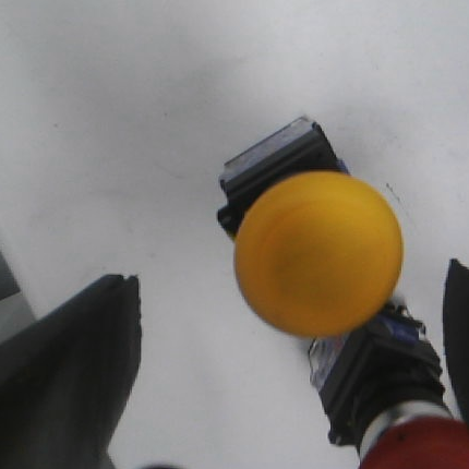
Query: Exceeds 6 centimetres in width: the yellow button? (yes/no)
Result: No.
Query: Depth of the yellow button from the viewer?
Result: 11.6 centimetres.
